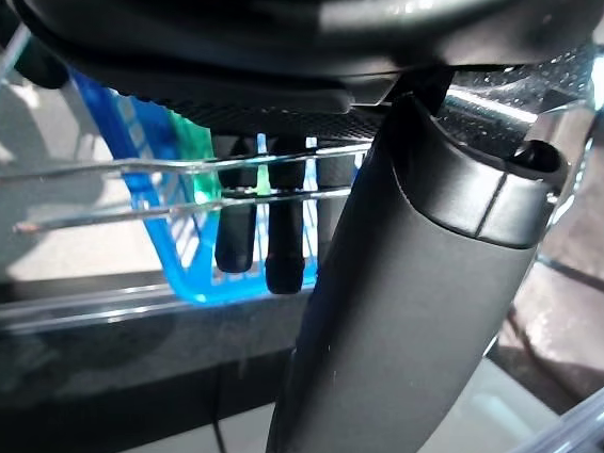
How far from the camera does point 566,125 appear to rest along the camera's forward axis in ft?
2.293

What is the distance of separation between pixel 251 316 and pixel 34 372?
11.23 inches

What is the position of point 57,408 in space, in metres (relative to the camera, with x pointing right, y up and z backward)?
(-0.337, -0.252, -0.499)

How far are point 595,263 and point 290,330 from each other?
2.418ft

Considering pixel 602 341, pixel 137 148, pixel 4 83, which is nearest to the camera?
pixel 137 148

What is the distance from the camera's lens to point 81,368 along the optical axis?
1.614 ft

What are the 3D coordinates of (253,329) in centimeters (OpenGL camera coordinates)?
(-8.0, -17.2, -58.4)

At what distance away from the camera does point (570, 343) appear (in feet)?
2.776

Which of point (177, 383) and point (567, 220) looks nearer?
point (177, 383)

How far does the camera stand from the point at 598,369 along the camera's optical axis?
0.799 meters

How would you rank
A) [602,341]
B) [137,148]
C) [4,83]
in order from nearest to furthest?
[137,148] → [4,83] → [602,341]

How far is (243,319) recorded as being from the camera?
1.865 feet

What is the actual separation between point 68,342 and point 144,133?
384 millimetres

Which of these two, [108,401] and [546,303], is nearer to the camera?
[108,401]

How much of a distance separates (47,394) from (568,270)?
108.7cm

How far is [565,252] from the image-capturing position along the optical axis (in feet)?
2.725

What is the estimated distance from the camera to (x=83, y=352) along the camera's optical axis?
485 mm

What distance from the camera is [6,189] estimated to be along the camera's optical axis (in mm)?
461

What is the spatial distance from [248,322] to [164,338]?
0.124 m

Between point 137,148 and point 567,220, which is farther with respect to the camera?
point 567,220

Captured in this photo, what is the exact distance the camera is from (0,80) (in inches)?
16.54

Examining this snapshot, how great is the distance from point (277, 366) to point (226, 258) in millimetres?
552

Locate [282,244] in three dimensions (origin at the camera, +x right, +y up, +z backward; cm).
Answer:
(-0.8, -0.8, -15.1)
